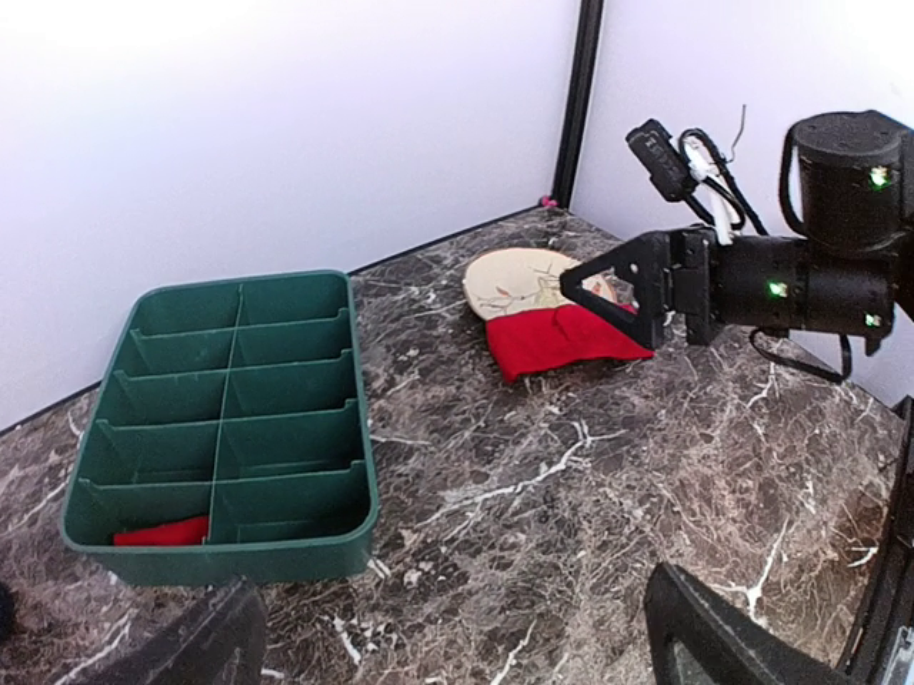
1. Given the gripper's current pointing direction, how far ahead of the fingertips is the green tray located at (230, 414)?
Approx. 27.2 centimetres.
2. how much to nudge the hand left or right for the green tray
I'd say 18.7 centimetres left.
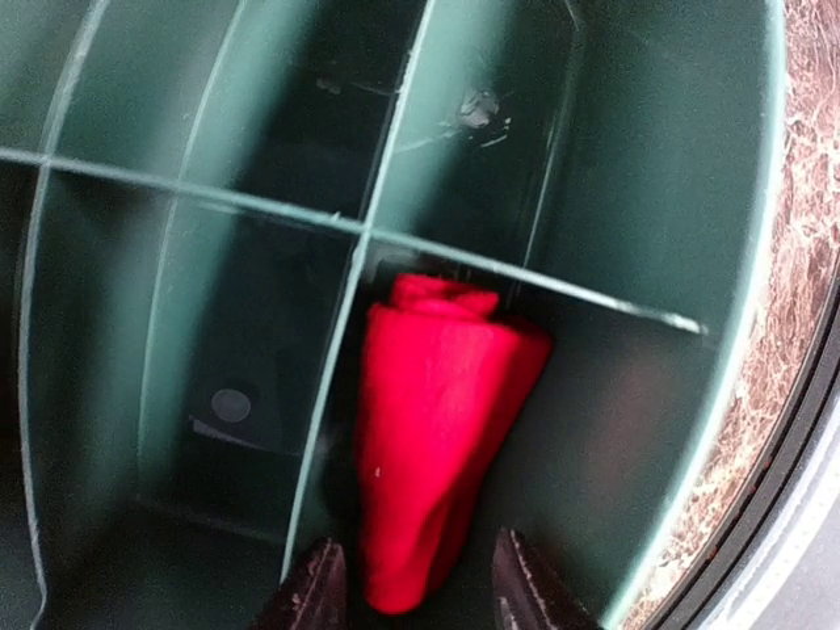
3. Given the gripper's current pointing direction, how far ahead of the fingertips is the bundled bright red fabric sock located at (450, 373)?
Approx. 2.3 centimetres.
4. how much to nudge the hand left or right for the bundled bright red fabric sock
I'd say 0.7 centimetres right.
